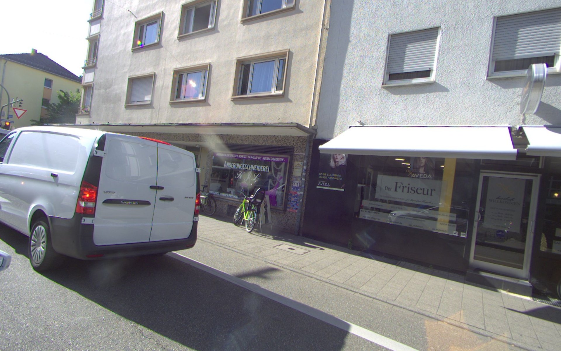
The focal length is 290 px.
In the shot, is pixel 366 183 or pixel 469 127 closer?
pixel 469 127

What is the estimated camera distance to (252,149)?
32.0ft

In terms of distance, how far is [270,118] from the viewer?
9.45m

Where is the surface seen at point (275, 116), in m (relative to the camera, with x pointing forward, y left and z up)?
(9.38, 0.19, 2.08)

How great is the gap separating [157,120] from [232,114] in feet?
15.1

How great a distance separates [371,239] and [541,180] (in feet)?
12.1

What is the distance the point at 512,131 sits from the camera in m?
5.88

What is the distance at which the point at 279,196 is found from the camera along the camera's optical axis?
382 inches

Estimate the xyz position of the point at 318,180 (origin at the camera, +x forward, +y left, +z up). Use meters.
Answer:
(8.36, -1.08, 0.10)

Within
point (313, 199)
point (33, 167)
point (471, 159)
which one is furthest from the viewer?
point (313, 199)

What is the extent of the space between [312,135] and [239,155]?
110 inches

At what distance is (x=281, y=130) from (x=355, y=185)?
2571mm

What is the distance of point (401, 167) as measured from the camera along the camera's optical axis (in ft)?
50.1

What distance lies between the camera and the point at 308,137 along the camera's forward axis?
850 centimetres

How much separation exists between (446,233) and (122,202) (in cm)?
648

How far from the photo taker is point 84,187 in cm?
335

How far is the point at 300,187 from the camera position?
8.72 m

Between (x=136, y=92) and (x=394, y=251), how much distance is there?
45.3 feet

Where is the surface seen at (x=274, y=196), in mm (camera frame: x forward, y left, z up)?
(9098, 224, -401)

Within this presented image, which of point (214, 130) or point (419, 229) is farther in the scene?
point (214, 130)

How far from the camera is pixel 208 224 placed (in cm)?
884

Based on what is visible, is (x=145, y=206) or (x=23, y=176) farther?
(x=23, y=176)

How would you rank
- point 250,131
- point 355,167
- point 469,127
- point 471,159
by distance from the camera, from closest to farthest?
point 471,159
point 469,127
point 355,167
point 250,131
